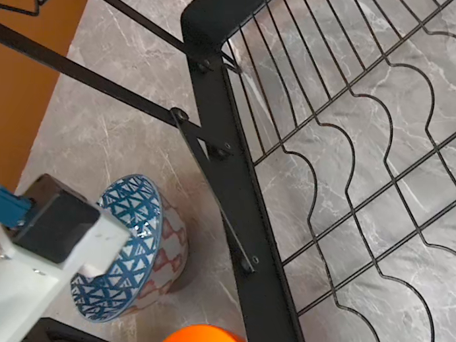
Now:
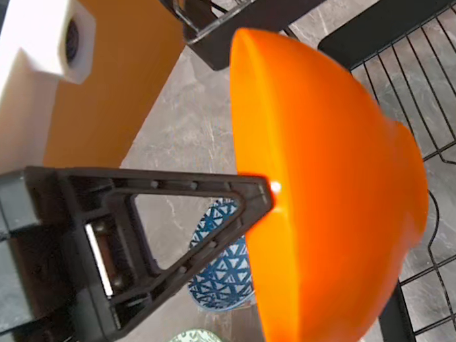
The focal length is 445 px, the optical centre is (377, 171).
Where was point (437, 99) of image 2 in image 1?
[313, 57]
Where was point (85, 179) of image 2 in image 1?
moved
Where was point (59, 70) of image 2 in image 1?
moved
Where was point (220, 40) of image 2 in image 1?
out of view
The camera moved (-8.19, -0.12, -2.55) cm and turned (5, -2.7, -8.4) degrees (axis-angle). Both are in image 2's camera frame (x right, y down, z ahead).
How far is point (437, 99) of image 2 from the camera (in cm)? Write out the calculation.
Same point in image 1: (313, 57)
Lens distortion: small, but non-square pixels can throw off triangulation
Depth: about 43.5 cm
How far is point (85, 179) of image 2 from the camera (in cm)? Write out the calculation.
Same point in image 1: it moved, so can't triangulate
Depth: about 17.2 cm
